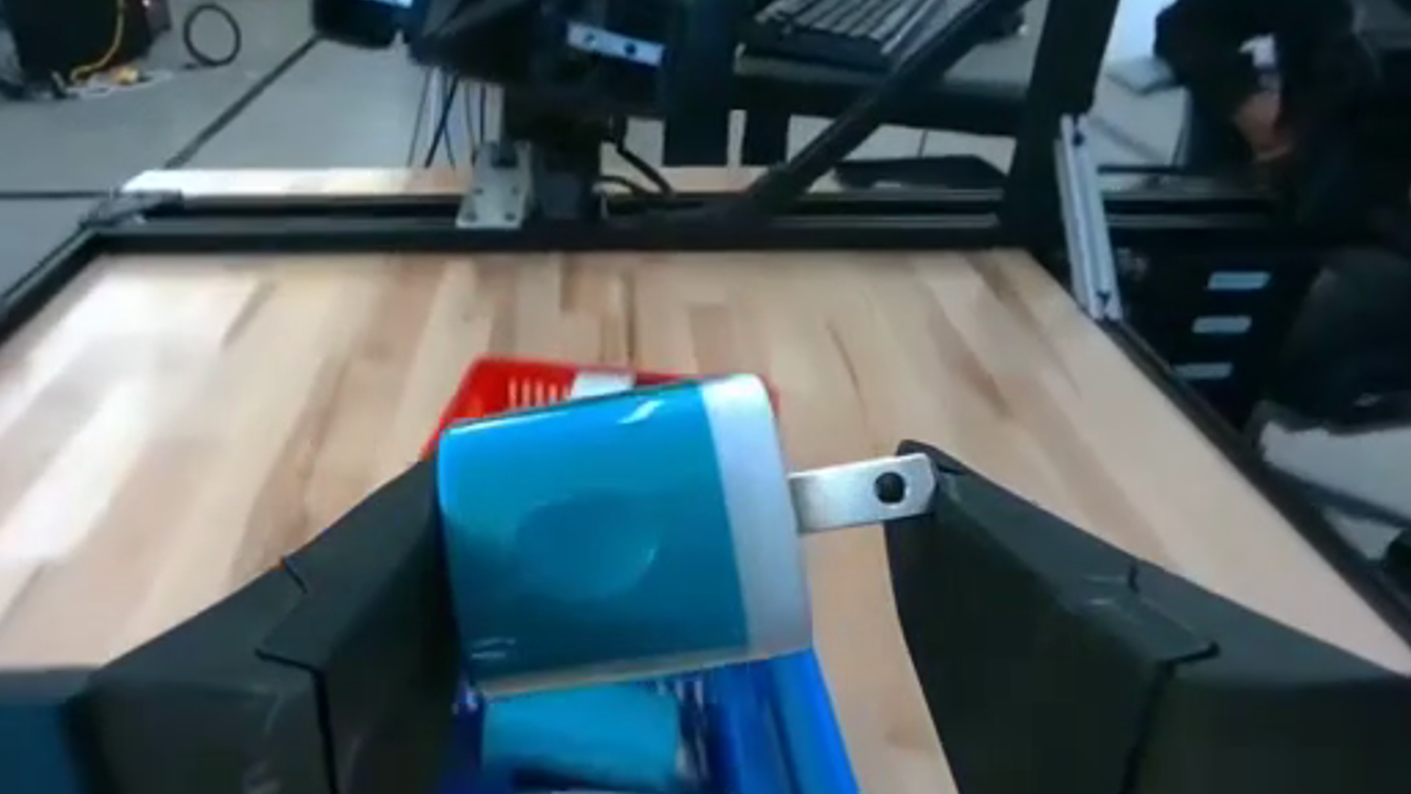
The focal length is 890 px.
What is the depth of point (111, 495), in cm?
44.6
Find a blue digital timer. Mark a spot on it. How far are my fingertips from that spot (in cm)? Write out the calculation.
Where the fingertips would meet: at (683, 482), depth ≈ 11.0 cm
Blue digital timer: at (608, 550), depth ≈ 8.4 cm
Ahead = object depth − fingertip depth = 8.4 − 11.0 = -2.6 cm
Right of the fingertips ≈ -0.9 cm
Down from the fingertips ≈ 0.2 cm
Distance = √(ahead² + right² + down²) = √((-2.6)² + (-0.9)² + 0.2²) = 2.8 cm
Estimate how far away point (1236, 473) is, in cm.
46.0
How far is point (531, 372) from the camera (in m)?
0.447
